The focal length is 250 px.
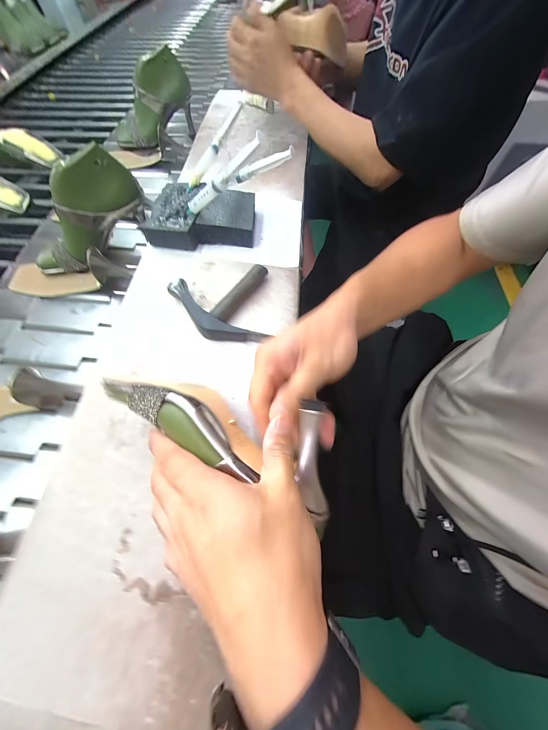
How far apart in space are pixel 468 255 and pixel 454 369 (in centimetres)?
14.4

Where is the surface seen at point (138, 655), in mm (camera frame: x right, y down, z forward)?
(-107, 229, 195)

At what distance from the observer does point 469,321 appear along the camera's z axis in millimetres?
870

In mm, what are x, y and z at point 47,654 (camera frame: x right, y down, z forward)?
(-179, 230, 196)

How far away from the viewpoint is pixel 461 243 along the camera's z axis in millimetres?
300

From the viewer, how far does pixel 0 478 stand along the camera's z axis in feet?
1.008

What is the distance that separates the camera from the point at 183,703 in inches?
7.26

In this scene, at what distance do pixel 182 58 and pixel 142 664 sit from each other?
2.016 metres

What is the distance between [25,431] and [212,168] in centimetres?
48.9

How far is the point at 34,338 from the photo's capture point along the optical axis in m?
0.397

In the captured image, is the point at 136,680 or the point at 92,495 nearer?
the point at 136,680

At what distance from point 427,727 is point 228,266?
1.192 metres

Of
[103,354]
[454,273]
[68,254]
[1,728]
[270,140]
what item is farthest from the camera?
[270,140]

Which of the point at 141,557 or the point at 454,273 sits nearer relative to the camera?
the point at 141,557

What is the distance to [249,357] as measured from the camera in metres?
0.318

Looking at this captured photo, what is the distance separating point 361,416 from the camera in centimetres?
41.5

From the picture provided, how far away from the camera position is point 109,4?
143.6 centimetres

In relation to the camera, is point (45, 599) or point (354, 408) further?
point (354, 408)

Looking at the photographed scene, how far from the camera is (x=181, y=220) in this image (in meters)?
0.386

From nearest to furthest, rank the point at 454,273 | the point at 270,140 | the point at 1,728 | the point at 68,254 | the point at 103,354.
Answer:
the point at 1,728 → the point at 454,273 → the point at 103,354 → the point at 68,254 → the point at 270,140

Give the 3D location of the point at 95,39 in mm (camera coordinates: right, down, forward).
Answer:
(-835, -1526, 1158)

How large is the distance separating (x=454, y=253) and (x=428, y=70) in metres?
0.315

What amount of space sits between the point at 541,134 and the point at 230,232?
1.311m
